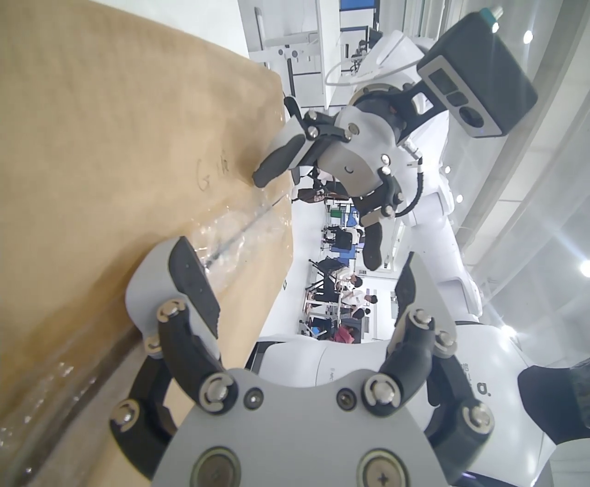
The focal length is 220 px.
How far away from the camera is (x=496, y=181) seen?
5.484 meters

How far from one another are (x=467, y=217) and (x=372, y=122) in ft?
26.784

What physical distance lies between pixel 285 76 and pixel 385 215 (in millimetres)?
2981

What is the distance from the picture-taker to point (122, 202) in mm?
89

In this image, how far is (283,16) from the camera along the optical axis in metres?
2.213

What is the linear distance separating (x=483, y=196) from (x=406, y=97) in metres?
7.715

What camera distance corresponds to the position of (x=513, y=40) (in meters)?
4.338

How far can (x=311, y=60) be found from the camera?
246.6cm

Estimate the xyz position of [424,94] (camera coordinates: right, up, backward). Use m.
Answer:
(0.107, 0.130, -0.184)

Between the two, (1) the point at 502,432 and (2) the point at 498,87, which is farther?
(1) the point at 502,432

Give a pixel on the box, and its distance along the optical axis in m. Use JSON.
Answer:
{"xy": [115, 139], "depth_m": 0.082}

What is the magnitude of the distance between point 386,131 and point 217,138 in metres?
0.141

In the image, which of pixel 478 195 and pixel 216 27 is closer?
pixel 216 27

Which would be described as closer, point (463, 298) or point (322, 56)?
point (463, 298)

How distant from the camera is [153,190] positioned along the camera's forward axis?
102 millimetres

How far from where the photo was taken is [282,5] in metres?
2.159

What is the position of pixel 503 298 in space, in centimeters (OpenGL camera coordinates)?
(591.7, -159.8, -613.5)

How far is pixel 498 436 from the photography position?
30.5 cm
